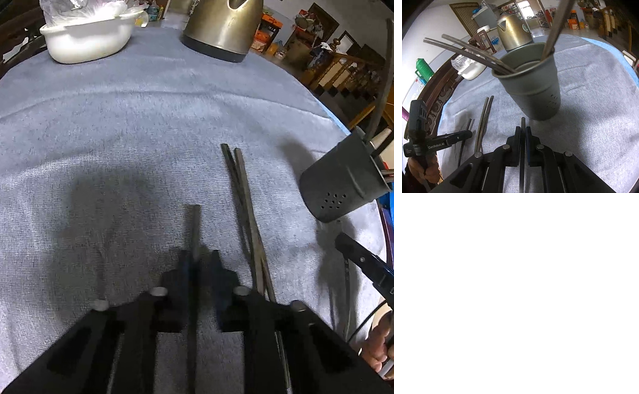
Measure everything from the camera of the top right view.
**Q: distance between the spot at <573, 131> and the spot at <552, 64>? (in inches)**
~3.8 inches

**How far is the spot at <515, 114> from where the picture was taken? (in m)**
~0.180 metres

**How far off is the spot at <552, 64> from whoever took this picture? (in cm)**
~8.0 centimetres

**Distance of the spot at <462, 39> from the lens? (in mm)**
~1376 millimetres

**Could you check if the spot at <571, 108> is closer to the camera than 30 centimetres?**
yes

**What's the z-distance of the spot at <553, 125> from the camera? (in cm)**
~13.6 centimetres

